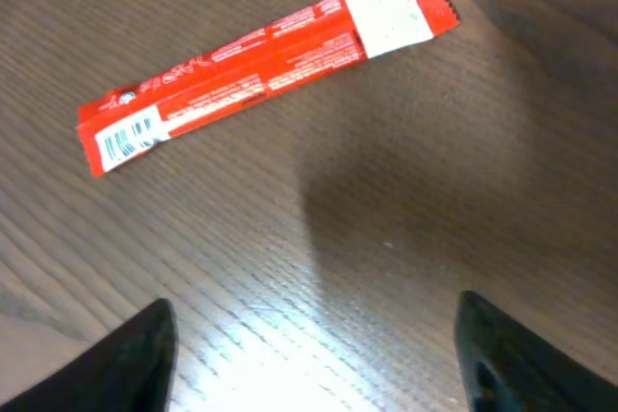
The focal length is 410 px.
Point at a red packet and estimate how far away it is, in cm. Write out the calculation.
Position in the image: (389, 13)
Edges: (249, 35), (274, 96)
Size in pixels = sqrt((274 - 249)^2 + (96 - 35)^2) = 66 px
Actual size: about 2.7 cm
Distance from the camera = focal length * actual size / size in pixels = 410 * 2.7 / 66 = 16.8 cm
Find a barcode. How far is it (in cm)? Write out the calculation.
Position in the image: (128, 138)
Edges: (121, 121), (138, 153)
Size in pixels = sqrt((138 - 121)^2 + (153 - 121)^2) = 36 px
Actual size: about 1.5 cm
Distance from the camera = focal length * actual size / size in pixels = 410 * 1.5 / 36 = 17.1 cm
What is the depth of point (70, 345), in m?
0.17
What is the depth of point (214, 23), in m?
0.17
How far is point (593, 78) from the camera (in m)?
0.14
